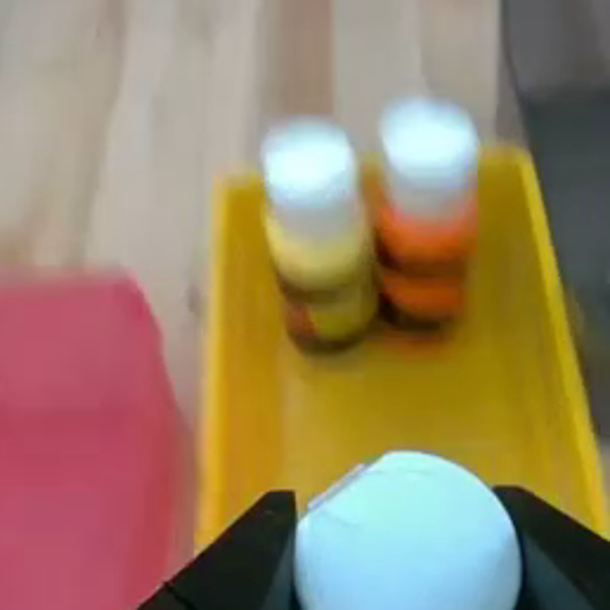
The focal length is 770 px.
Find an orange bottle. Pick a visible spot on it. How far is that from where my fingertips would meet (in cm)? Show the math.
Where the fingertips would meet: at (402, 529), depth ≈ 11.0 cm
Orange bottle: at (429, 138), depth ≈ 21.8 cm
Forward = object depth - fingertip depth = 21.8 - 11.0 = 10.8 cm
Right of the fingertips ≈ 1.8 cm
Down from the fingertips ≈ -9.2 cm
Total distance = √(forward² + right² + down²) = √(10.8² + 1.8² + (-9.2)²) = 14.3 cm
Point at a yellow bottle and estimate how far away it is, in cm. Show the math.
Position in the image: (318, 221)
Opposite edges: (267, 242), (367, 225)
Apparent size = √((367 - 267)² + (242 - 225)²) = 101 px
True size ≈ 3.1 cm
Depth = focal length · true size / apparent size = 770 · 3.1 / 101 = 23.6 cm
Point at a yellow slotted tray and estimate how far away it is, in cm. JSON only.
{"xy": [471, 396], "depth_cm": 29.1}
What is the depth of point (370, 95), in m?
0.371
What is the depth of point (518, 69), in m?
0.346
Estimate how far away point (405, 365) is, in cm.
29.9
